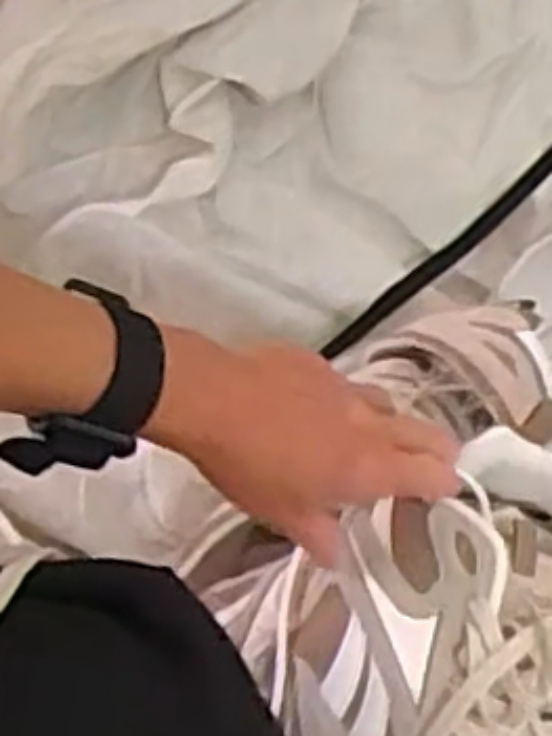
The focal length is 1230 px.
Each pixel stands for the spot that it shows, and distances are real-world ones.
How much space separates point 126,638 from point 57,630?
2.1 centimetres

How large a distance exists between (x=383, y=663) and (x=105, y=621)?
19.1 centimetres

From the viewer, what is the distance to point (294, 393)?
1.617 ft

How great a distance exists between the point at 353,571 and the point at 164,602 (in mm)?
190

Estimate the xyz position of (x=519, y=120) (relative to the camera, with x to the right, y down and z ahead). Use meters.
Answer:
(0.181, -0.185, 0.913)

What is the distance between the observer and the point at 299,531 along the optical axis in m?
0.52

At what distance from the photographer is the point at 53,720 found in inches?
13.84

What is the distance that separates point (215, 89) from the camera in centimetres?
87.3

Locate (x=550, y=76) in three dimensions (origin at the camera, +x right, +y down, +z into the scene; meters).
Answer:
(0.210, -0.223, 0.934)

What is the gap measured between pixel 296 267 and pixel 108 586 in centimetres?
50.2

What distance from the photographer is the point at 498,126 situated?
91.0 cm

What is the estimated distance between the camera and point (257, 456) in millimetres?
472

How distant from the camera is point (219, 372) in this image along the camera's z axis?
46.9 cm

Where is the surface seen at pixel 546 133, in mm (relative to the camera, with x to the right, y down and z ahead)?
(200, -174, 907)

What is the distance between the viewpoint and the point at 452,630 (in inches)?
20.67

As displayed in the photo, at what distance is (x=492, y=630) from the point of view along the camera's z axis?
520 mm

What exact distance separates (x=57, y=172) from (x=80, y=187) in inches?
0.87

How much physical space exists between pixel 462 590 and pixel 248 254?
1.252ft
